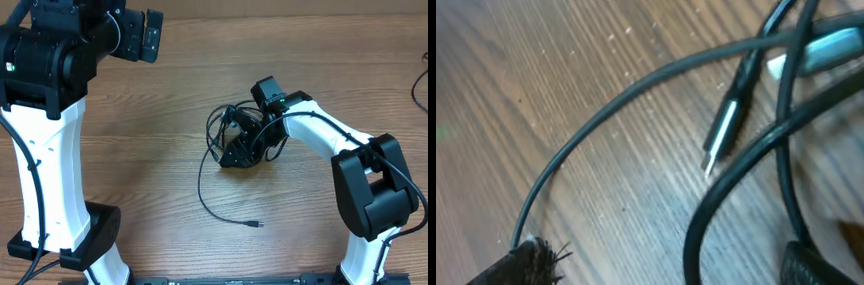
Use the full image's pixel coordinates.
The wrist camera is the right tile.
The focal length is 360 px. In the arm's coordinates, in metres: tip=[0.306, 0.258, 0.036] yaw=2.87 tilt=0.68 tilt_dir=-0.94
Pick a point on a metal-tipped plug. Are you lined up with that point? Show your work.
Metal-tipped plug: at (723, 139)
Where the gripper would land, going straight down: (737, 217)
Offset right in the image ≈ -0.003 m
Offset up in the image ≈ 0.030 m
Image right, in the arm's axes = (cos(yaw), sin(yaw)) = (cos(2.87), sin(2.87)) = (-0.963, 0.268)
Image up, in the arm's axes = (-sin(yaw), cos(yaw)) = (-0.268, -0.963)
Move = offset right × image right + offset up × image up = -0.003 × (-0.963, 0.268) + 0.030 × (-0.268, -0.963) = (-0.005, -0.030) m
Goal = tip + move = (0.306, 0.258) + (-0.005, -0.030) = (0.301, 0.228) m
Length of the move = √((-0.005)² + (-0.030)²) = 0.030 m
Lined up (within 0.02 m)? 0.030 ≥ 0.02, so no
